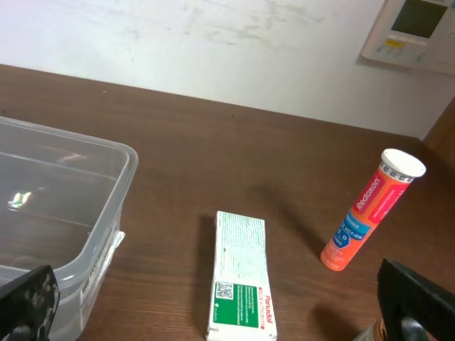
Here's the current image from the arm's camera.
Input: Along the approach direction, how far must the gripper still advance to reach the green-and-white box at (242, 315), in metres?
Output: 0.091 metres
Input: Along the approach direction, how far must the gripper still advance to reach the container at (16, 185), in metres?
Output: 0.170 metres
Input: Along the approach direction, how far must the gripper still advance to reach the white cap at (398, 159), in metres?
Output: 0.162 metres
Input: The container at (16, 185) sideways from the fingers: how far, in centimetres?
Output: left: 17.0 centimetres
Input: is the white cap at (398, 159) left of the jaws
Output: no
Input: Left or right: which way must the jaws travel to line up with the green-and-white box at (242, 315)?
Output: right
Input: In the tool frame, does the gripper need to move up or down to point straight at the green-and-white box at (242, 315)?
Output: down
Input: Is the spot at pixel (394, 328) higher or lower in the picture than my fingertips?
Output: lower
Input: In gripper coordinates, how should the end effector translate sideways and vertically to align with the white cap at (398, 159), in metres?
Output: right: 0.159 metres, then down: 0.026 metres
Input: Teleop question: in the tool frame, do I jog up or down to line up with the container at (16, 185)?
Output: down
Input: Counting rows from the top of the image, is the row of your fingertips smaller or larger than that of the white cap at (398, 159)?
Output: larger
